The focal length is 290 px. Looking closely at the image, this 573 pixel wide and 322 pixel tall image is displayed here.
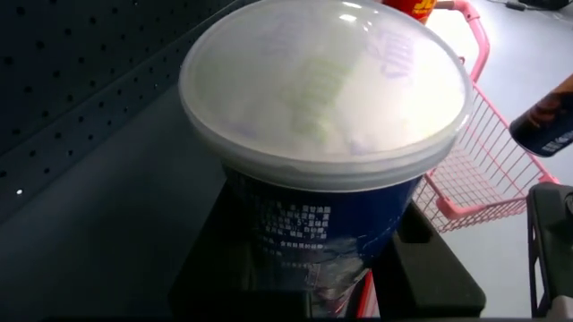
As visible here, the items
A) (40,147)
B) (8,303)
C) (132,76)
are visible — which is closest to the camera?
(8,303)

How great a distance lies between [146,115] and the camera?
1.149ft

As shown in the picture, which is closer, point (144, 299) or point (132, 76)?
point (144, 299)

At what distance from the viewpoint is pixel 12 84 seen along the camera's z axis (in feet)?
0.732

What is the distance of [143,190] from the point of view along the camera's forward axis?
279mm

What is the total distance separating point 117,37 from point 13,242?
0.691ft

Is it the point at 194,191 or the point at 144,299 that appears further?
the point at 194,191

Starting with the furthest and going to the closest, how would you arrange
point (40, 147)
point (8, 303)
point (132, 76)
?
point (132, 76), point (40, 147), point (8, 303)

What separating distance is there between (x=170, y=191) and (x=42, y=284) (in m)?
0.115

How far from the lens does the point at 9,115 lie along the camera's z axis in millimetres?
229

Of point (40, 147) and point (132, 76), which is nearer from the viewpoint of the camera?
point (40, 147)

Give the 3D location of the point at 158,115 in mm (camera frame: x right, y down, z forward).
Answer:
(-157, -62, 352)

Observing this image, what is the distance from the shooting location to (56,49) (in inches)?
9.65

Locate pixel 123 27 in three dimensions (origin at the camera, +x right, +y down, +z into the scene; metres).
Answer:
(-0.171, -0.145, 0.298)

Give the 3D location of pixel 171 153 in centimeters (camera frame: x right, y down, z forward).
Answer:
(-12.6, -1.4, 31.3)

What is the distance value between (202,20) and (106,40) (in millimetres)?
166

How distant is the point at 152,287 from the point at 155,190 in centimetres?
9.4

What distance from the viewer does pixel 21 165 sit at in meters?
0.247

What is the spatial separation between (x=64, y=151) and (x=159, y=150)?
85mm

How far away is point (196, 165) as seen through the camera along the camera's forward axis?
30.5cm

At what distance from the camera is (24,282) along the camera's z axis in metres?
0.217

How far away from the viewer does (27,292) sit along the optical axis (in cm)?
21.2
